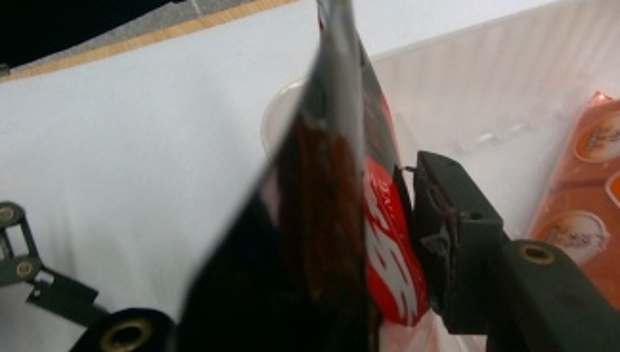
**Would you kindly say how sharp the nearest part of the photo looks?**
Quite blurry and out of focus.

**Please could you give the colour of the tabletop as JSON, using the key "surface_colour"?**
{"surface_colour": "white"}

**Which is at less depth: the spot at (182, 272) or the spot at (368, 27)?**
The spot at (182, 272)

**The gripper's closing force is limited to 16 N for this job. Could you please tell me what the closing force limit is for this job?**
The closing force is limited to 16 N.

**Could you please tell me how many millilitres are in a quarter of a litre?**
250 millilitres

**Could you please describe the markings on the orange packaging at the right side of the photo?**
It has round, lighter-coloured emblems printed on it.

